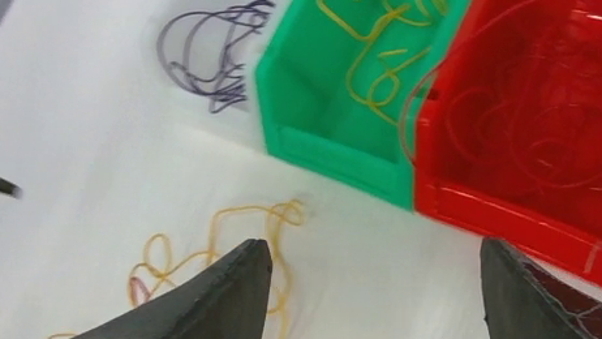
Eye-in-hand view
forward end effector travel left to the green box seen at [309, 107]: 21.4 cm.
lateral correction for the green box seen at [309, 107]: Left.
